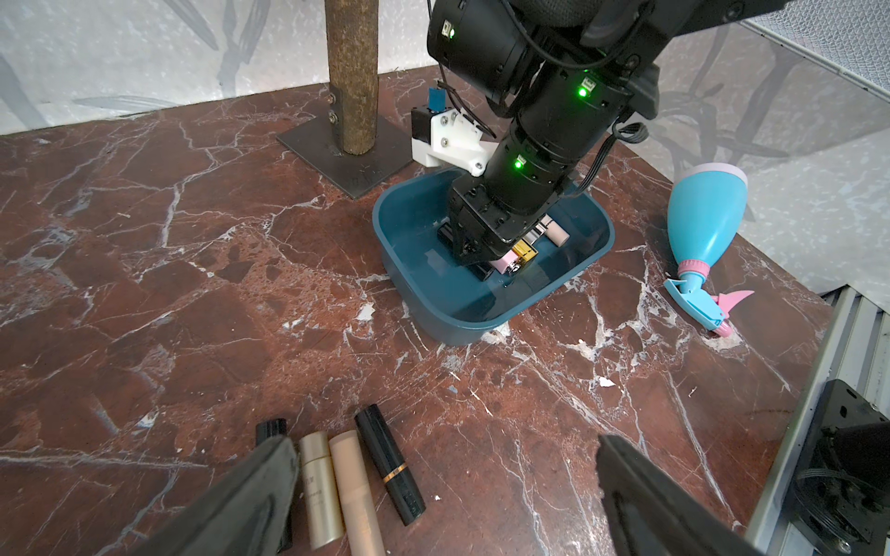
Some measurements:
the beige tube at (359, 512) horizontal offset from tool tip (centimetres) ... left: 6
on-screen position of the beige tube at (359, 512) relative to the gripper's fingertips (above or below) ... below
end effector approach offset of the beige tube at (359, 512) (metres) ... 0.06
